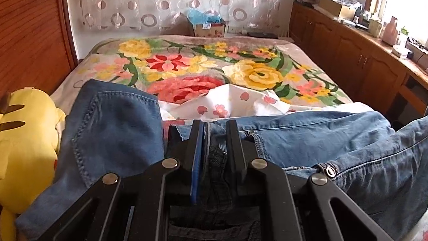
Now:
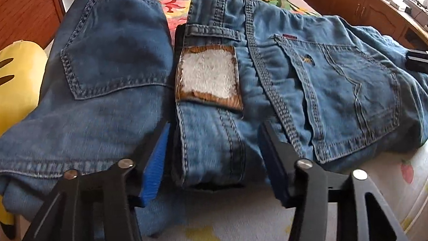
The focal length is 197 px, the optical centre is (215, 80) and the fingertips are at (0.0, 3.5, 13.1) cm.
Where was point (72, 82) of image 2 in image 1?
[84, 174]
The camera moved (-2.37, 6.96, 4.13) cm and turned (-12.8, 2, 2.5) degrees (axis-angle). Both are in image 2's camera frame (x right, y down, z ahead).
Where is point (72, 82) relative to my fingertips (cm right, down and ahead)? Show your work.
In image 1: (84, 174)
Lens distortion: too large to triangulate
Estimated depth ≈ 13.9 cm
Right of the camera ≈ -12.5 cm
Down from the camera ≈ 0.2 cm
Offset = (right, down, depth) - fingertips = (-12.5, 0.2, 13.9) - (0.0, 3.5, 13.1) = (-12.5, -3.3, 0.8) cm
Between the fingers? no
